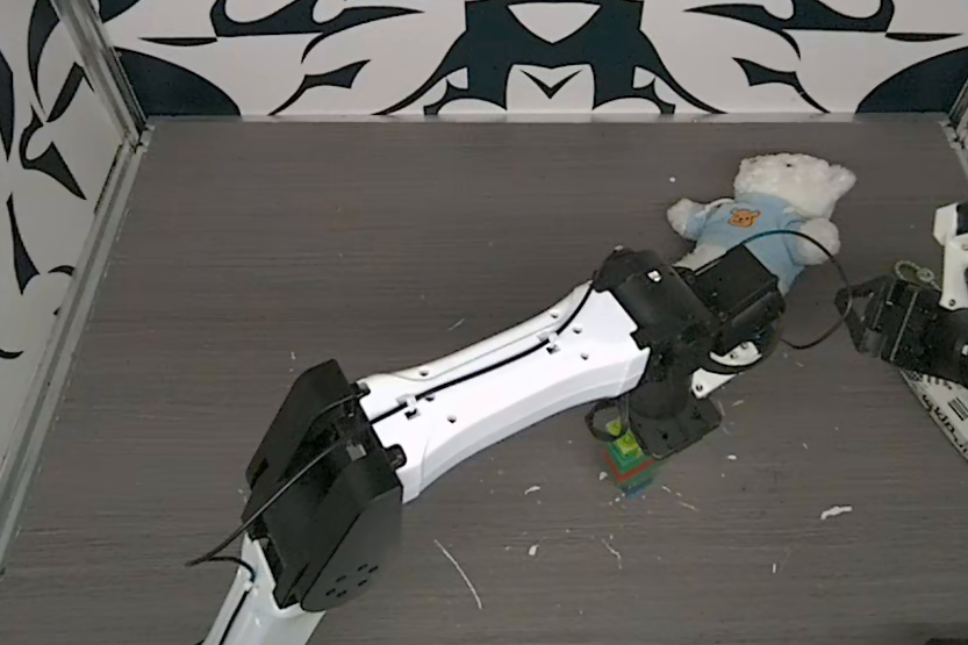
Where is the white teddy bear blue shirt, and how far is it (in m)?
(776, 212), 1.014 m
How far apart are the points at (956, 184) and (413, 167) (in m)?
0.75
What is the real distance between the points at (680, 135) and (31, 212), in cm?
83.3
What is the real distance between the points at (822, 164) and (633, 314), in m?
0.59
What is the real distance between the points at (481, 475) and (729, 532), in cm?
25.4
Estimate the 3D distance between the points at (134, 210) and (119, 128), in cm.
12.9
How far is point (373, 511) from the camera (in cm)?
45.3
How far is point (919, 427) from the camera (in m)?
0.95
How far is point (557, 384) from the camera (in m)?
0.53
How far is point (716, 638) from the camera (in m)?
0.81
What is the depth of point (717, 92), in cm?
125.0
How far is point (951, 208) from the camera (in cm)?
71.7
